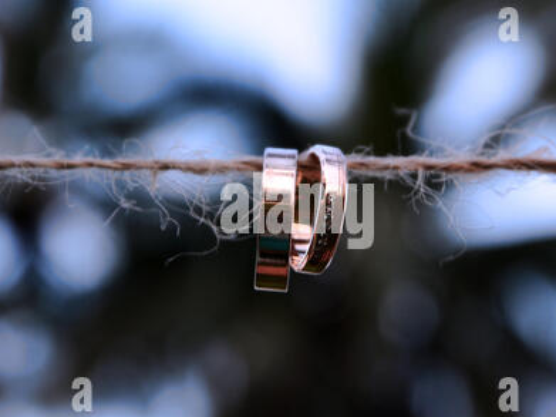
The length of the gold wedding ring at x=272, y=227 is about 0.8 inches.
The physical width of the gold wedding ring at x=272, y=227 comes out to 0.2 inches.
